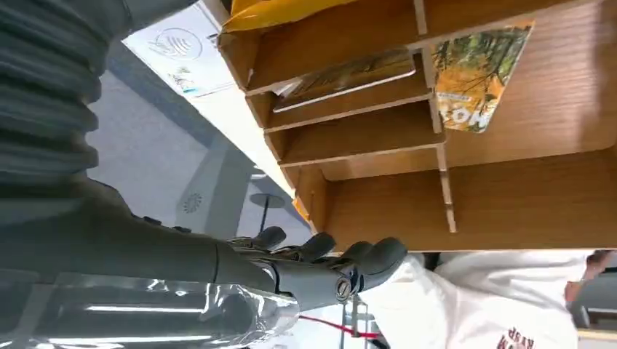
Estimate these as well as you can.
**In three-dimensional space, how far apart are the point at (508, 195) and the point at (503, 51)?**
9.1cm.

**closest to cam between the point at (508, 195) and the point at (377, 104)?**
The point at (377, 104).

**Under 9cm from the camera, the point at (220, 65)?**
No.

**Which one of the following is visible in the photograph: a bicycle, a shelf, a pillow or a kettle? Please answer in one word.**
Shelf

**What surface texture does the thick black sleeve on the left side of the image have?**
Ridged, with parallel folds

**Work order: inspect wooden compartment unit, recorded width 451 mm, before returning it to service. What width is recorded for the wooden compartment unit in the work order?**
The recorded width is 451 mm.

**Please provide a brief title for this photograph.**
Black robotic hand beside wooden compartments

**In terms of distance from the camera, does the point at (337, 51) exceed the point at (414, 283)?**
No.

